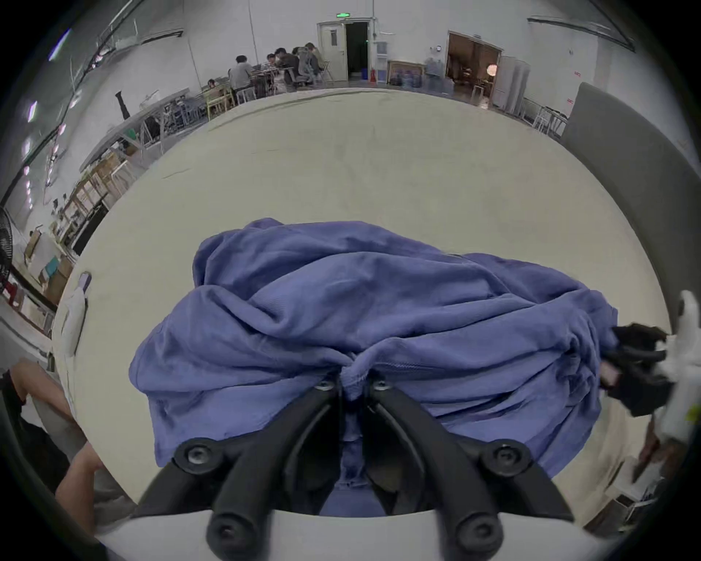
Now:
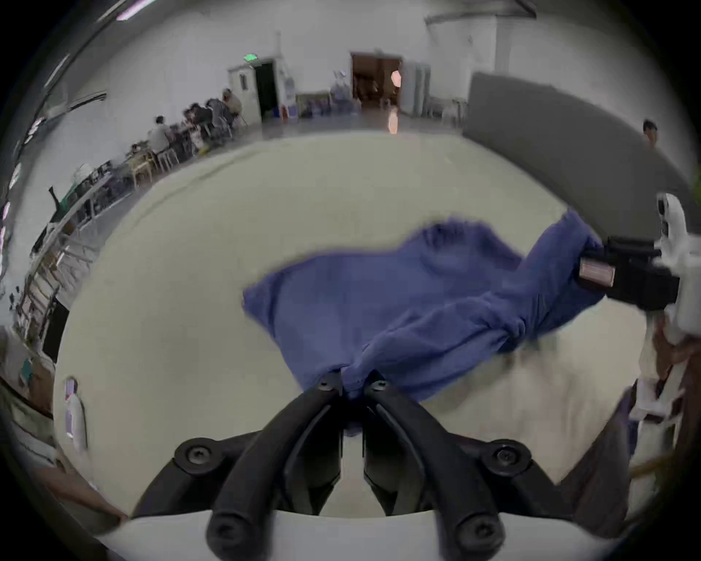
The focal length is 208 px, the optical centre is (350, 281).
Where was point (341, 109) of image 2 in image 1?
[432, 85]
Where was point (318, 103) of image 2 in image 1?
[409, 74]
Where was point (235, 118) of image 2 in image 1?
[321, 72]
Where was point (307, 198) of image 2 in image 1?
[427, 138]
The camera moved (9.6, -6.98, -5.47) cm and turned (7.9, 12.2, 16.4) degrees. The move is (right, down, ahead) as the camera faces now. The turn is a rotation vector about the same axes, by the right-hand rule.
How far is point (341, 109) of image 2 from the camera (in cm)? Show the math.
Match in image 1: (432, 85)
Lens distortion: too large to triangulate
Depth by eye: about 444.2 cm
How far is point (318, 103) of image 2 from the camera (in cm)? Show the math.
Match in image 1: (409, 74)
Lens distortion: too large to triangulate
Depth by eye: about 430.2 cm
